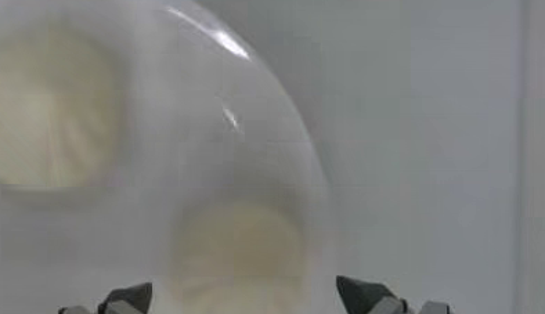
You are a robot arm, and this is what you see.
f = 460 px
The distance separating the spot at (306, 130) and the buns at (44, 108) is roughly 162 millimetres.
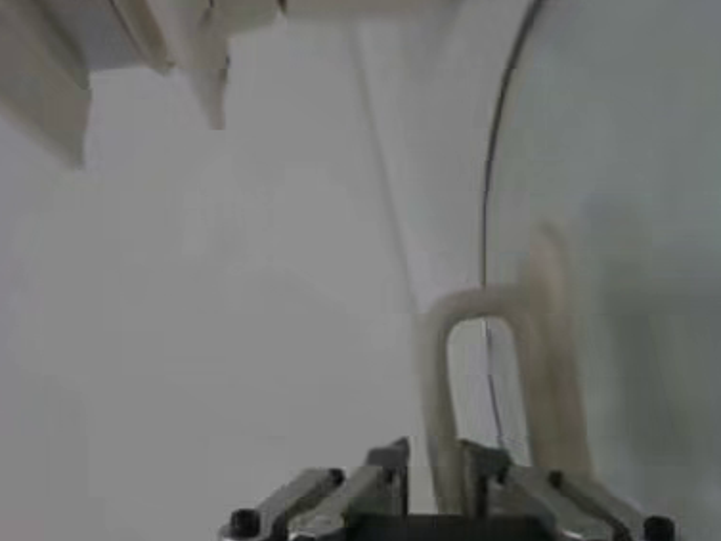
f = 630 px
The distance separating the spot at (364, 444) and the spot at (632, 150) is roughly 429 millimetres.
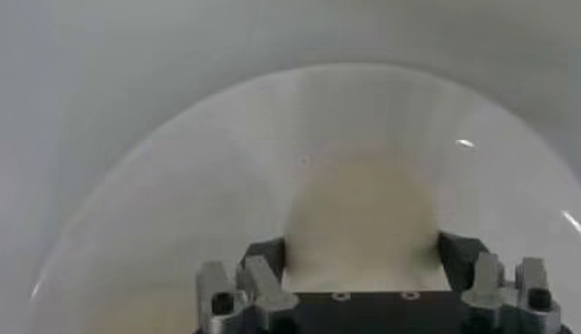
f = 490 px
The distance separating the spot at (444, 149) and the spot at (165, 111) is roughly 147 millimetres.
